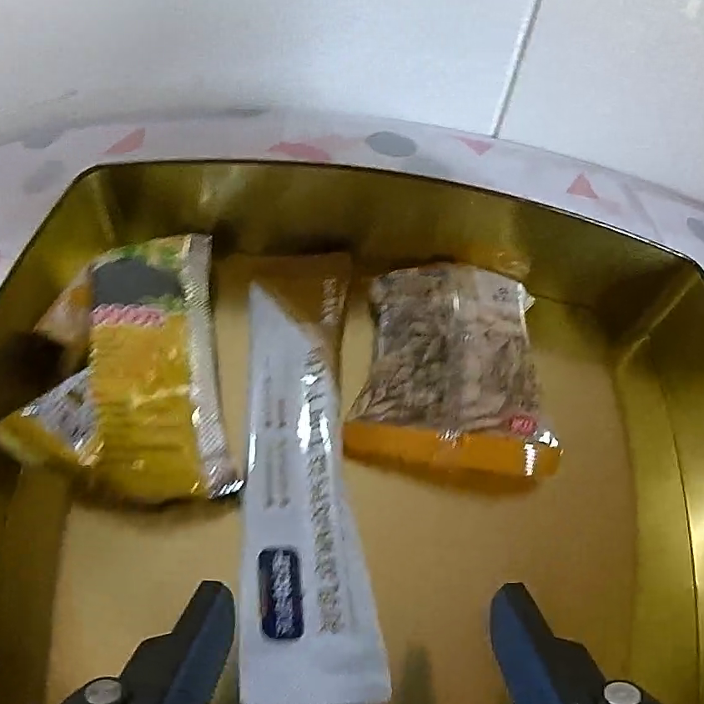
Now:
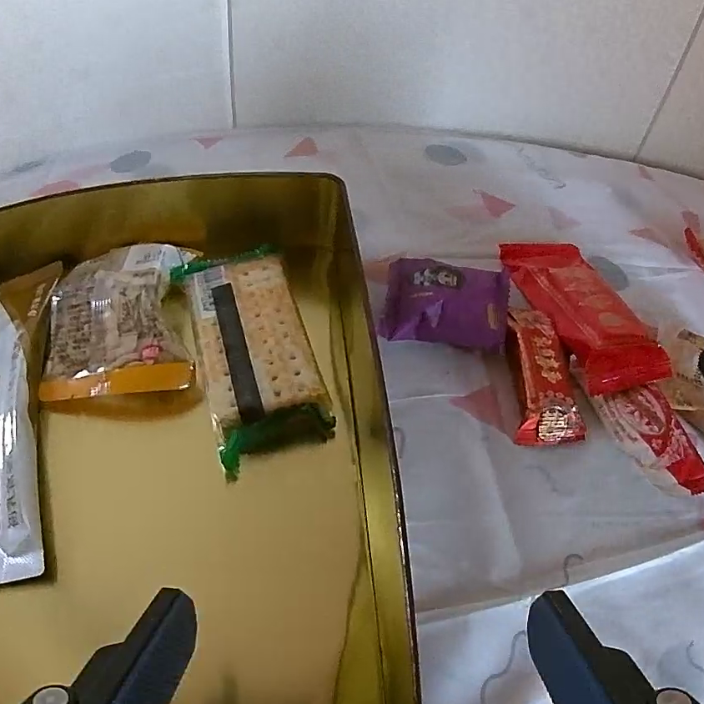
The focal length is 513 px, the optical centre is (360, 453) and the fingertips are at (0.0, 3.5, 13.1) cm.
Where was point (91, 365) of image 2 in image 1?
[434, 420]
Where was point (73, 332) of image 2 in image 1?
[413, 368]
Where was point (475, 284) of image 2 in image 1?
out of view
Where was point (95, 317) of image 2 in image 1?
[450, 358]
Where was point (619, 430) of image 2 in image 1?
out of view
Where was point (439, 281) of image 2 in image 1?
out of view
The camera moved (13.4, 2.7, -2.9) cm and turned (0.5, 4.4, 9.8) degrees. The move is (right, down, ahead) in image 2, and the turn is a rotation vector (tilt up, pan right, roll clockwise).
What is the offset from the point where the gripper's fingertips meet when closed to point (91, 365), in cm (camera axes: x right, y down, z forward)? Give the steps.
In image 1: (434, 420)
Lens distortion: too large to triangulate
Depth by eye ≈ 20.7 cm
Right of the camera ≈ -12.2 cm
Down from the camera ≈ -4.0 cm
From the fingertips = (right, down, depth) - fingertips = (-12.2, -4.0, 20.7) - (0.0, 3.5, 13.1) = (-12.2, -7.5, 7.6) cm
Between the fingers? no
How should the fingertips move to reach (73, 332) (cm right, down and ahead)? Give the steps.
In image 1: (413, 368)
Lens distortion: too large to triangulate
Depth by eye ≈ 20.7 cm
Right of the camera ≈ -13.3 cm
Down from the camera ≈ -5.6 cm
From the fingertips = (right, down, depth) - fingertips = (-13.3, -5.6, 20.7) - (0.0, 3.5, 13.1) = (-13.3, -9.1, 7.6) cm
Between the fingers? no
